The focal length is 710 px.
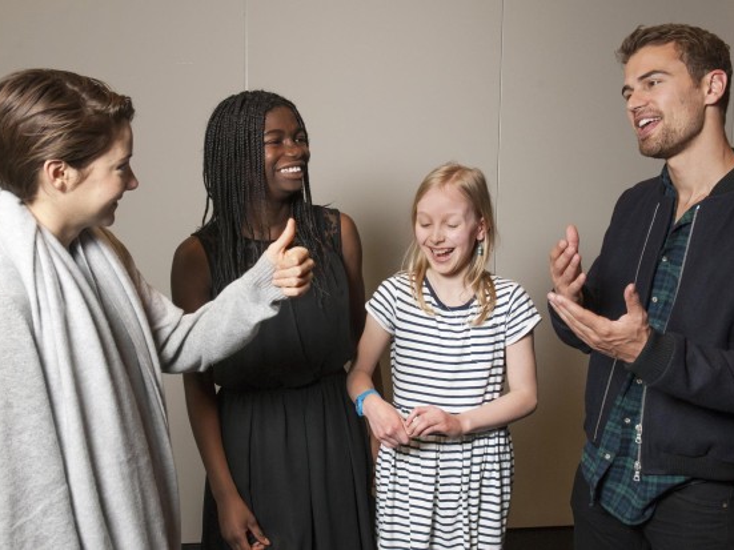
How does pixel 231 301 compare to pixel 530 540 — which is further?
pixel 530 540

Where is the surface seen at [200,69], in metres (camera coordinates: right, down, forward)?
(-0.63, -0.78, 2.70)

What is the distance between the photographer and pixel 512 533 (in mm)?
3118

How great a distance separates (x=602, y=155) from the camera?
117 inches

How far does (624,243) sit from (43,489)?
1.36 meters

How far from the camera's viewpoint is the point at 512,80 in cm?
287

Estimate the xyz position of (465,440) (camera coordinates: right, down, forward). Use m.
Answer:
(0.22, 0.37, 1.60)

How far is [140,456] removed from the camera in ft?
3.97

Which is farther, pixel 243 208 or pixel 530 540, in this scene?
pixel 530 540

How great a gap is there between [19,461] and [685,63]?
153cm

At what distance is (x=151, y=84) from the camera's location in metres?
2.69

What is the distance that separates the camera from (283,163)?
5.60 feet

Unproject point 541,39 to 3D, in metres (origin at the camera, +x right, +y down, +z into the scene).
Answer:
(0.71, -0.96, 2.86)

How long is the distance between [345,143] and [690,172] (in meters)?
1.49

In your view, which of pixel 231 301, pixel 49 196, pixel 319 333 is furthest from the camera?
pixel 319 333

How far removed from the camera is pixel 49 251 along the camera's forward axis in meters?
1.14

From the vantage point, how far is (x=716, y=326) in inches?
57.2

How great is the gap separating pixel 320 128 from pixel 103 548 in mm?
1968

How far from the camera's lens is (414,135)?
2.83m

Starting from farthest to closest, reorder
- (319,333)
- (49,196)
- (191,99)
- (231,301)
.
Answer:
(191,99), (319,333), (231,301), (49,196)

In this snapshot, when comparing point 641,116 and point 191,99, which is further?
point 191,99

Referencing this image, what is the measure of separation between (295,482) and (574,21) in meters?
2.20

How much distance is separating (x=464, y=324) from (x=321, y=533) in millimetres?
590
